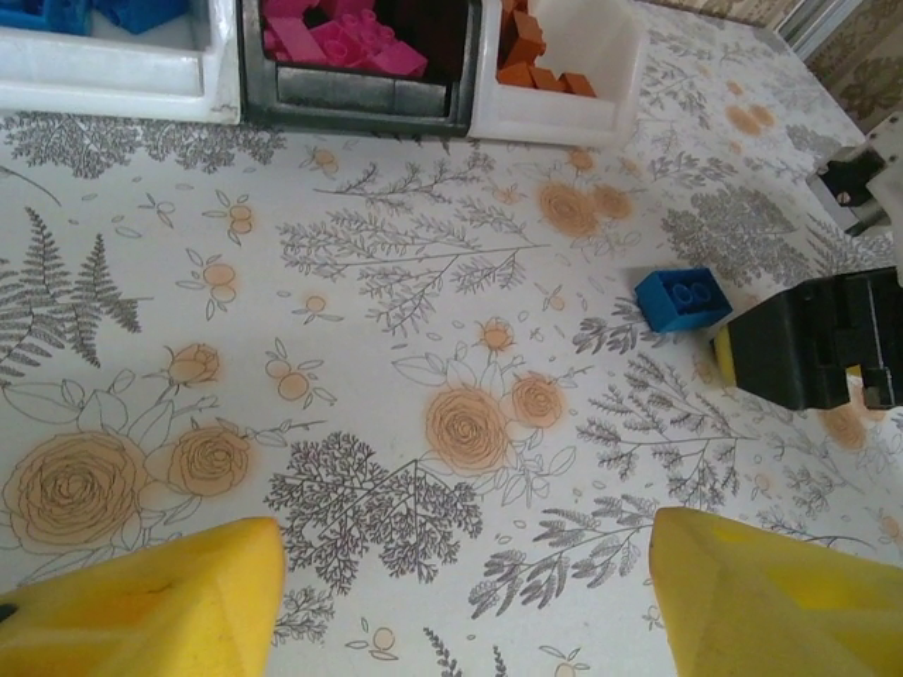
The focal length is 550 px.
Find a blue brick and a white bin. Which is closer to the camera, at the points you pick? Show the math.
Blue brick: at (679, 299), depth ≈ 31.3 cm
White bin: at (597, 38), depth ≈ 36.4 cm
Depths: 31.3 < 36.4
Closer to the camera: blue brick
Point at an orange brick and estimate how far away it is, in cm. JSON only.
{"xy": [574, 83], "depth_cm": 36.4}
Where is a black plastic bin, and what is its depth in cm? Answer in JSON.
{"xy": [297, 95], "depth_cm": 26.0}
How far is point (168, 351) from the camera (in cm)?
21.6
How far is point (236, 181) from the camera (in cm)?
26.8
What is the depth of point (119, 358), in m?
0.208
